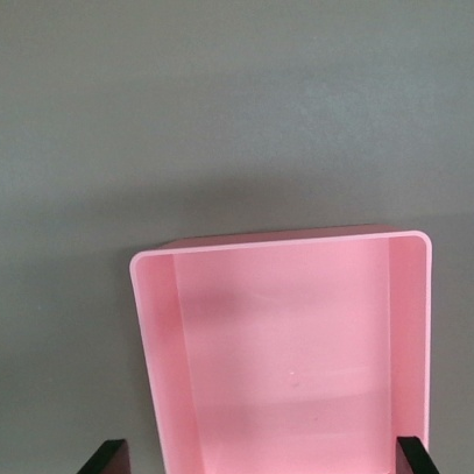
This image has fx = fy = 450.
Does the ray from the fingers go within 1.7cm of the pink bin at (285, 340)?
Answer:
no
Give me the range from the camera to the pink bin at (285, 340).
Answer:
48.1cm
